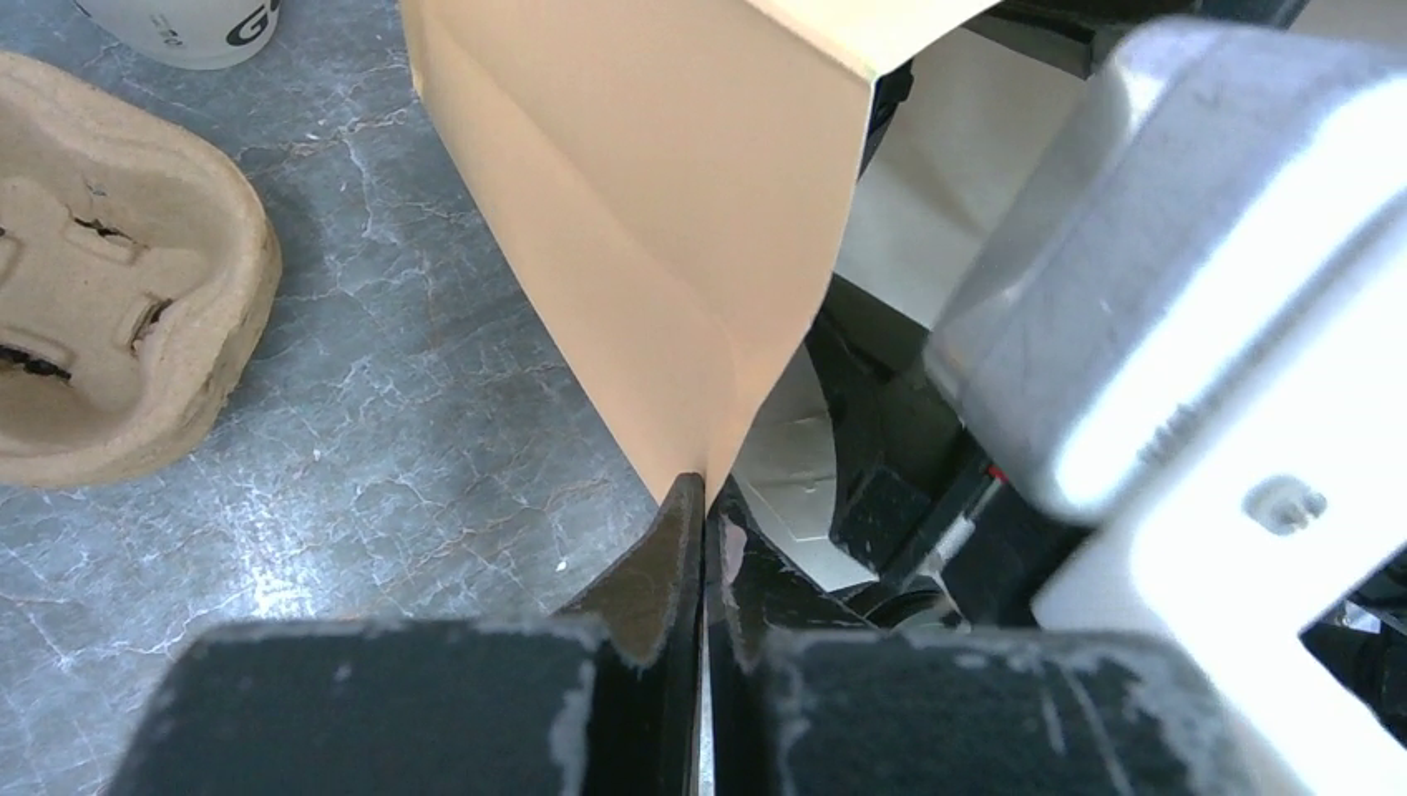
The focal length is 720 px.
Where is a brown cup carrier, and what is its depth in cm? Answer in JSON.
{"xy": [138, 244], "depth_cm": 22.6}
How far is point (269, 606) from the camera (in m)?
0.265
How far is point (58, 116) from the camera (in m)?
0.189
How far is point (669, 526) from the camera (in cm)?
11.0
